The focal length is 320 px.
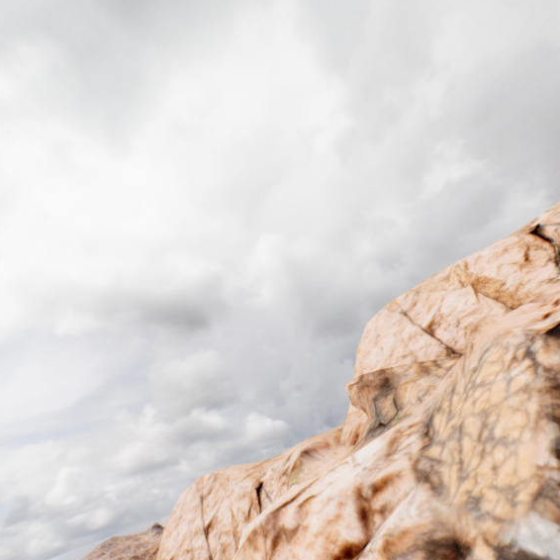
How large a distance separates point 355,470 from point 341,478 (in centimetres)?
72

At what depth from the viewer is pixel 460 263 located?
1291 inches

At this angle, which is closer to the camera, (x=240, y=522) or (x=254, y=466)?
(x=240, y=522)

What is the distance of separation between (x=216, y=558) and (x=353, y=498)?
37.1 meters

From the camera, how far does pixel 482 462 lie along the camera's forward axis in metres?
10.4

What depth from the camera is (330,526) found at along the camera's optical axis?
1307cm

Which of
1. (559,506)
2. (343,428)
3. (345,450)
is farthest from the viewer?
(343,428)

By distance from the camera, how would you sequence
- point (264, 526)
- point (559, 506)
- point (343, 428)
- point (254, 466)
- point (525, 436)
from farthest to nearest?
point (254, 466) → point (343, 428) → point (264, 526) → point (525, 436) → point (559, 506)

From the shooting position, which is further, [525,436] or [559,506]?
[525,436]

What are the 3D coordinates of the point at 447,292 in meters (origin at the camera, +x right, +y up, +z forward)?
(17.98, -1.42, 35.00)

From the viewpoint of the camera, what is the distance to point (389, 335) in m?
38.1

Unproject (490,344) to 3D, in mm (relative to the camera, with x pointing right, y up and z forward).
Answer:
(8328, -2608, 12998)

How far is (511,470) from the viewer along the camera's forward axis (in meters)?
9.39

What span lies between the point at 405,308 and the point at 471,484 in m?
30.6

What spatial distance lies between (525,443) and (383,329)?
30868mm

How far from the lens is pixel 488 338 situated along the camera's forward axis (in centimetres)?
1336

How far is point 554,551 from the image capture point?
24.6 ft

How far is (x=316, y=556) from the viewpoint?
12.8 metres

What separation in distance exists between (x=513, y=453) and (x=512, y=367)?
2.83 metres

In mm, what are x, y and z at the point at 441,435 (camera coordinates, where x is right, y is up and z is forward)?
(6359, -6184, 12808)

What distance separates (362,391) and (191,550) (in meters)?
32.1

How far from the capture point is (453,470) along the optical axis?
1127 cm

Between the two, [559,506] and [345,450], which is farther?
[345,450]
